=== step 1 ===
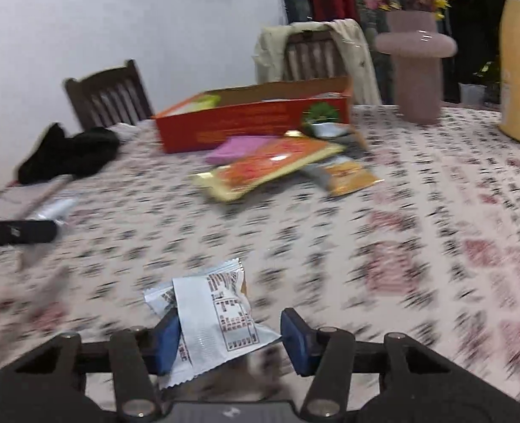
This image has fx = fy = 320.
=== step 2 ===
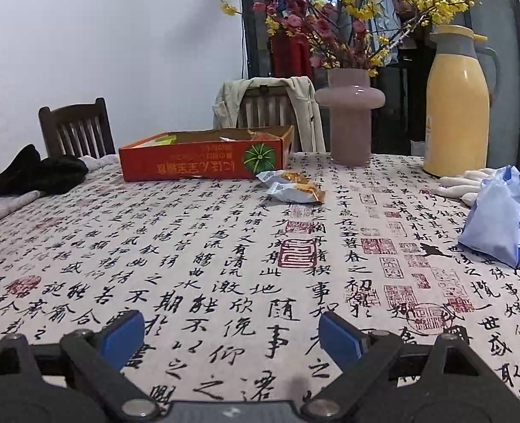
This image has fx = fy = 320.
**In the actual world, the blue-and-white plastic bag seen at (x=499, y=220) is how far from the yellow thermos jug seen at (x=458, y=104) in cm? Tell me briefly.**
About 33.6 cm, straight-line.

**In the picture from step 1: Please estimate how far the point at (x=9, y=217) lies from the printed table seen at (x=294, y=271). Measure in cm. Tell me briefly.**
49.8 cm

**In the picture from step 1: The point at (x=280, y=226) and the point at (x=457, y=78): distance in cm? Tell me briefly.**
370.8 cm

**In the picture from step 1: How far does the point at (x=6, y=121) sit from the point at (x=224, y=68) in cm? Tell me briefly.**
It's about 142.6 cm.

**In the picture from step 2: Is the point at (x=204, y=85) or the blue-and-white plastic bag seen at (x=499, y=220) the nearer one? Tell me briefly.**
It's the blue-and-white plastic bag seen at (x=499, y=220).

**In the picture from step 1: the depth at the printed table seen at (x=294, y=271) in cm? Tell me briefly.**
22.7 cm or so.

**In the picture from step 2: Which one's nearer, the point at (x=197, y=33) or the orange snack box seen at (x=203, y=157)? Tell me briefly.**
Going with the orange snack box seen at (x=203, y=157).

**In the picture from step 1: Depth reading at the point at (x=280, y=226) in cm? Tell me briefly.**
I'd say 28.1 cm.

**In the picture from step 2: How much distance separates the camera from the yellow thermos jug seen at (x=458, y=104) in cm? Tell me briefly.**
Depth: 47.9 cm.

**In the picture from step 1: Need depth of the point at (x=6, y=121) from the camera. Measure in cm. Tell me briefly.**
It's 68.0 cm away.

